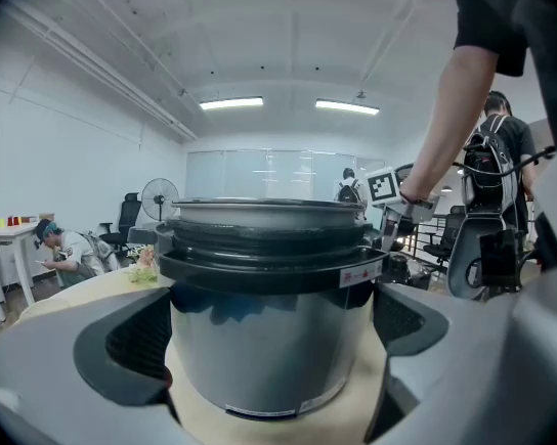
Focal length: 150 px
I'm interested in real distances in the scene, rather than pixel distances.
**Question:** Can you estimate how far the point at <308, 86> is from the point at <214, 103>?
**Answer:** 6.8 ft

**Question:** Can you estimate how far the point at <371, 120> is from the point at <382, 138>?
**Answer:** 2.1 ft

**Question:** Can you estimate how far the point at <173, 97> is from the point at <176, 107>?
**Answer:** 1.2 ft

**Question:** How far into the scene is the point at <382, 138>, counting from the camera?
**Answer:** 11.8 ft

**Question:** Could you estimate how far the point at <214, 103> is from the camera?
**Answer:** 7.8 ft

**Question:** Which is farther out, the point at <371, 120> or the point at <308, 86>?
**Answer:** the point at <371, 120>

**Question:** Say the depth of the point at <176, 107>.
**Answer:** 9.7 ft

